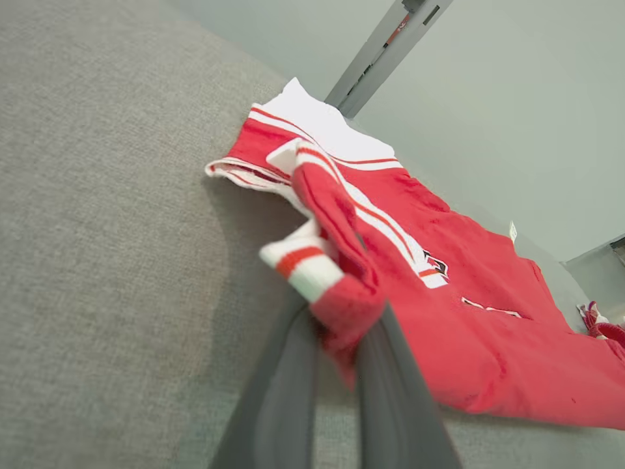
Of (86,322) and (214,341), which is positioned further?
(214,341)

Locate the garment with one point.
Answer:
[482, 339]

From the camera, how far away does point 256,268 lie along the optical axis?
0.179 meters

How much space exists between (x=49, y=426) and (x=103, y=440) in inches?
0.69

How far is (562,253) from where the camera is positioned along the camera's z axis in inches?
39.98

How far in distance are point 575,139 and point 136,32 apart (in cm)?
89.0

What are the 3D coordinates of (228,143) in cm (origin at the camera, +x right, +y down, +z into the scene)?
(-5.8, -6.4, 22.0)

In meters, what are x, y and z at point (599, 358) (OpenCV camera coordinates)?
(0.272, 0.118, 0.279)

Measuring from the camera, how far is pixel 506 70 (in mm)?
586

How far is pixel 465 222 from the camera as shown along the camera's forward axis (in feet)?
1.126

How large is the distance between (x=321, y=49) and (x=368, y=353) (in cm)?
62.7

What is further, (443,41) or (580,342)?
(443,41)

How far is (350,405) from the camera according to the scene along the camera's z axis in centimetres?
16.8

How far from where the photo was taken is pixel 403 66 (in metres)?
0.594

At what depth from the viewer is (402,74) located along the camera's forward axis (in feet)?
1.986

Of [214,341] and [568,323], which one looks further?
[568,323]

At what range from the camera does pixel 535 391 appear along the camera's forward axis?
206mm

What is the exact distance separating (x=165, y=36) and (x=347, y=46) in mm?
410
